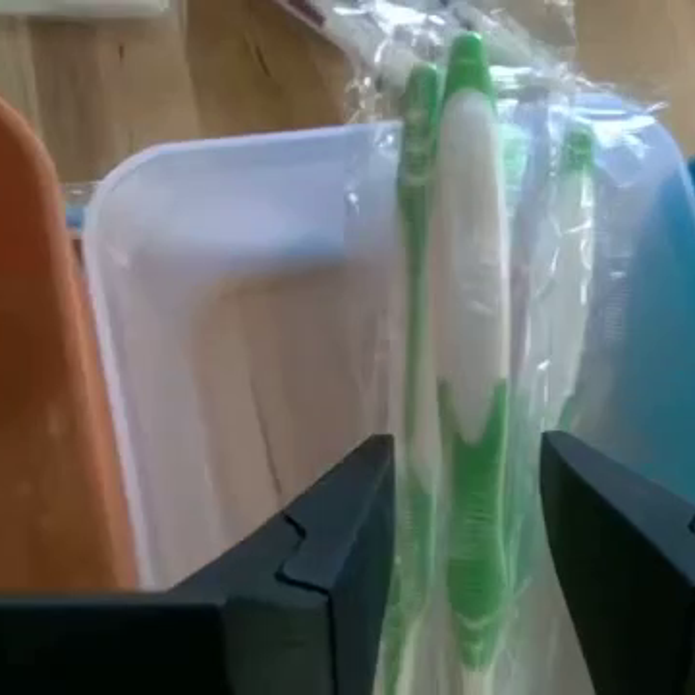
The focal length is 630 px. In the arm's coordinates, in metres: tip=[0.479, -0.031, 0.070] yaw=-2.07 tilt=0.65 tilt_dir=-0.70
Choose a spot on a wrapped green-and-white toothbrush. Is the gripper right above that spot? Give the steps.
Wrapped green-and-white toothbrush: pixel (460, 290)
Spot straight below the gripper: (472, 456)
Error right in the picture ≈ -0.004 m
Error up in the picture ≈ 0.028 m
Picture right, in the arm's axes = (cos(yaw), sin(yaw)) = (cos(-2.07), sin(-2.07)) = (-0.479, -0.878)
Picture up, in the arm's axes = (-sin(yaw), cos(yaw)) = (0.878, -0.479)
Move = error right * picture right + error up * picture up = -0.004 * (-0.479, -0.878) + 0.028 * (0.878, -0.479) = (0.027, -0.010) m
Goal = tip + move = (0.479, -0.031) + (0.027, -0.010) = (0.506, -0.041) m
Distance to move = sqrt(0.027^2 + (-0.010)^2) = 0.029 m
Lined up (within 0.02 m)? 0.029 >= 0.02, so no
